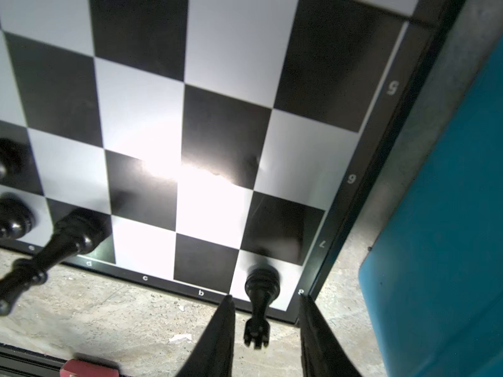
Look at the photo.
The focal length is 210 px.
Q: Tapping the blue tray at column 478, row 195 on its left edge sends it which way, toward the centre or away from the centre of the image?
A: Away from the centre
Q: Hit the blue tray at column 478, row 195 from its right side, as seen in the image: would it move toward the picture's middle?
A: Yes
